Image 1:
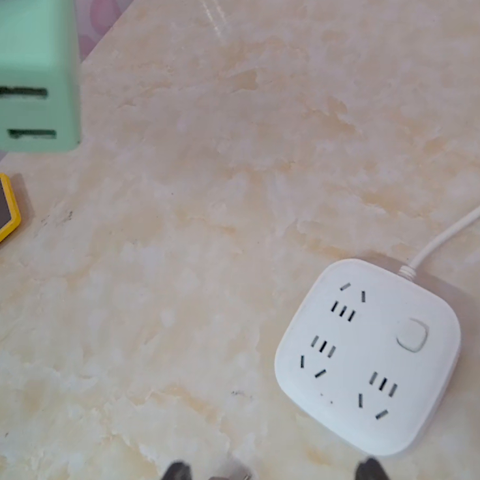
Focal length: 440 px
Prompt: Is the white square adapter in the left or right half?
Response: right

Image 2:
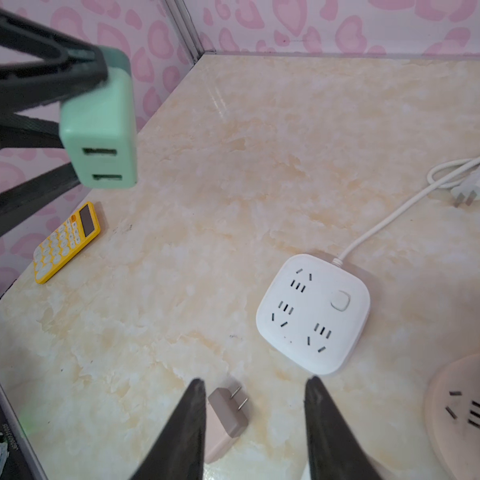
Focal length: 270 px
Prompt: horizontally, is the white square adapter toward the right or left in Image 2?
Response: right

